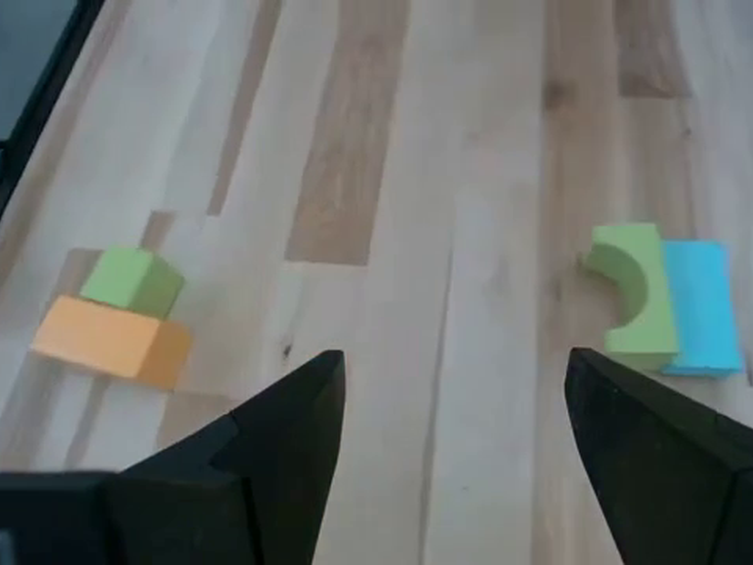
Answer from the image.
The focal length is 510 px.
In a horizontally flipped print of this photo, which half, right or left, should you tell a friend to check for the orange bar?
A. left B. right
B. right
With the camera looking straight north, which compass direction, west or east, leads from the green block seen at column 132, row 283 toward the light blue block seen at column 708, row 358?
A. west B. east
B. east
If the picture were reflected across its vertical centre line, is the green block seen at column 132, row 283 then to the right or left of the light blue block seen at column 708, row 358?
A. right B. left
A. right
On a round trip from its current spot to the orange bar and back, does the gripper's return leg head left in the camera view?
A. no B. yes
A. no
